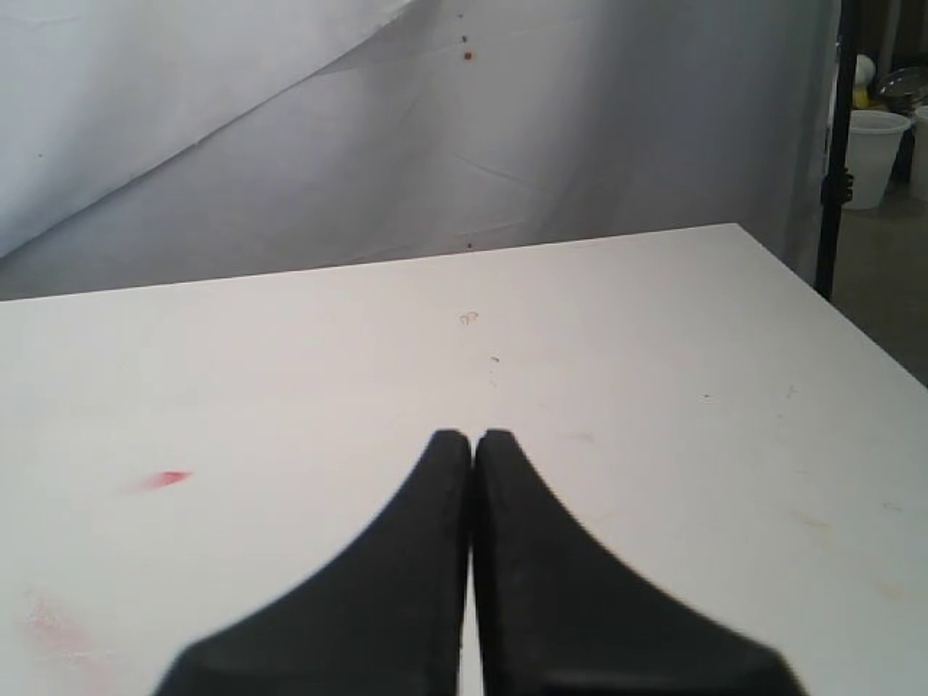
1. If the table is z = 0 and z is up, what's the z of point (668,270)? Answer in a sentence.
Its height is 0 mm.
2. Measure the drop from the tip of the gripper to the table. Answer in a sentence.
The tips are 203 mm up.
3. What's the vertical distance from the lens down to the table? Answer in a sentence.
The camera is at 291 mm.
